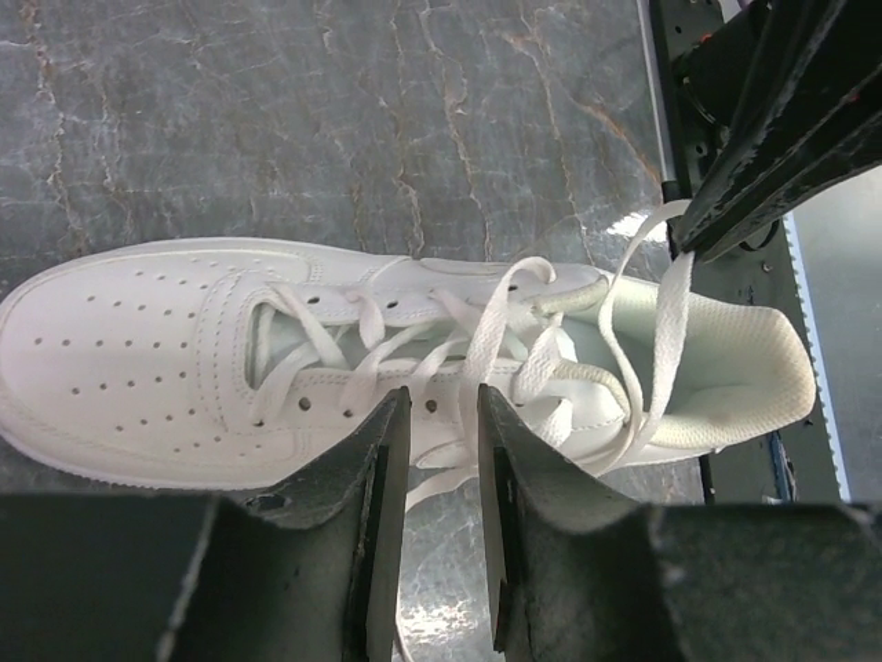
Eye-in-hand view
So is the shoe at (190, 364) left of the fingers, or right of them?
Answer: Left.
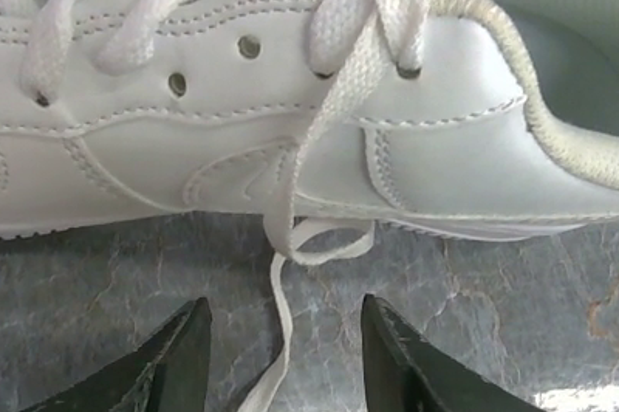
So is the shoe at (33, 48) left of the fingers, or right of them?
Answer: Left.
